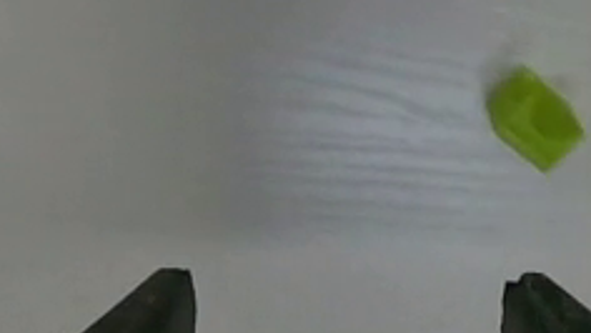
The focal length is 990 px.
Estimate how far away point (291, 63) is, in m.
0.222
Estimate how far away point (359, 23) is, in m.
0.218
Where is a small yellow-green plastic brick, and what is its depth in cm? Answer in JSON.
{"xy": [532, 118], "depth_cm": 21.3}
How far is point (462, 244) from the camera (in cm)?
24.4
